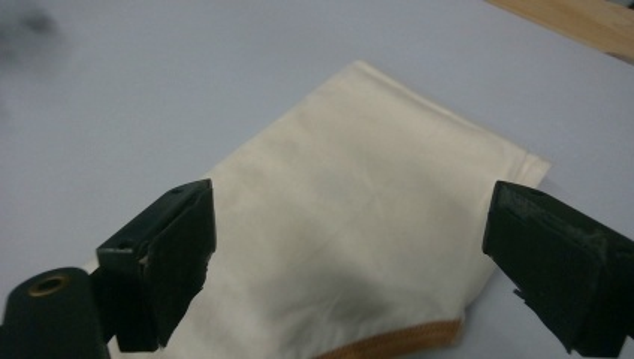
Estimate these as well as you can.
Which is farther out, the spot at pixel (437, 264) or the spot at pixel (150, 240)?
The spot at pixel (437, 264) is deeper.
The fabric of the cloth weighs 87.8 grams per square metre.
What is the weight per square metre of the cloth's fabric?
The cloth's fabric weighs 87.8 grams per square metre.
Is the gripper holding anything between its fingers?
No, the gripper's fingers are open and not gripping anything.
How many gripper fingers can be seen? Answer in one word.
Two
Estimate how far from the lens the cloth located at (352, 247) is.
Somewhere near 17.7 cm.
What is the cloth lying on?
The cloth is lying on a pale grey surface.
